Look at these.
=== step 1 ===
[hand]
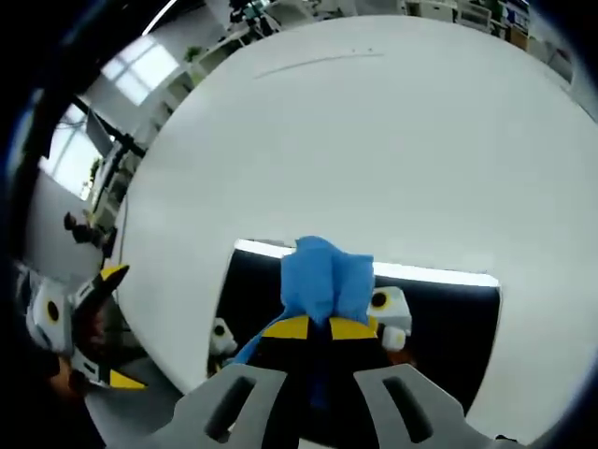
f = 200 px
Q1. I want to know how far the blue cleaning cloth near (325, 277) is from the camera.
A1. I'd estimate 11.3 centimetres.

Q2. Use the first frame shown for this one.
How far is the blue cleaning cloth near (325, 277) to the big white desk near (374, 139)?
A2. ~14.6 centimetres

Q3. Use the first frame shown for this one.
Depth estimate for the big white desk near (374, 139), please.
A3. The depth is 17.8 centimetres.

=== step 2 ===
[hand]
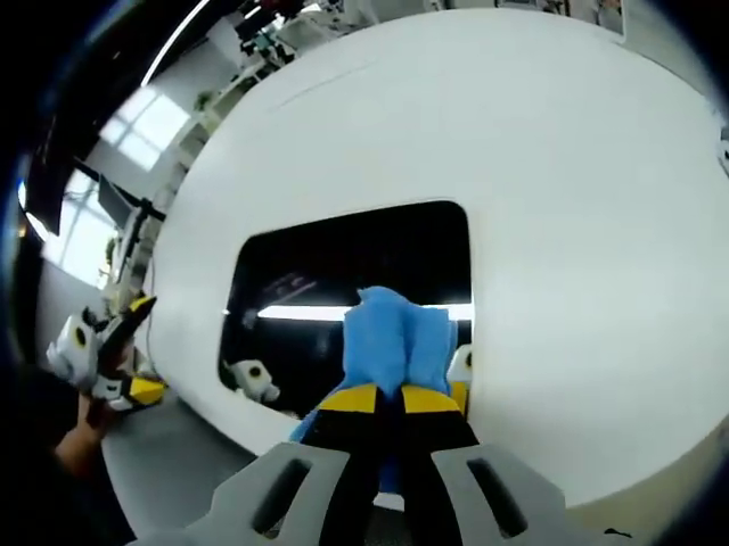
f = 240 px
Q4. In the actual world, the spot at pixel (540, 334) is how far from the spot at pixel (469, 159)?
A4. Roughly 14.1 centimetres.

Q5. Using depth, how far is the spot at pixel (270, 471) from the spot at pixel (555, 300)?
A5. The distance is about 15.7 centimetres.

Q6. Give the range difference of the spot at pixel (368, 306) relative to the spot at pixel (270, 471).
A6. by 7.7 centimetres

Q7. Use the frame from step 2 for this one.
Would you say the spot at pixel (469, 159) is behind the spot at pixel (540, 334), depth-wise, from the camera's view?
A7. Yes

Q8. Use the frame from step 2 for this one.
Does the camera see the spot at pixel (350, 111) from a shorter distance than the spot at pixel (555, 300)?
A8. No

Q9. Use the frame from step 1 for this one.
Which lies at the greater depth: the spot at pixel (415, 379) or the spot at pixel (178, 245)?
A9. I think the spot at pixel (178, 245).

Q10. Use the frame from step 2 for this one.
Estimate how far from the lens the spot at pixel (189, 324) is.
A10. Roughly 25.9 centimetres.

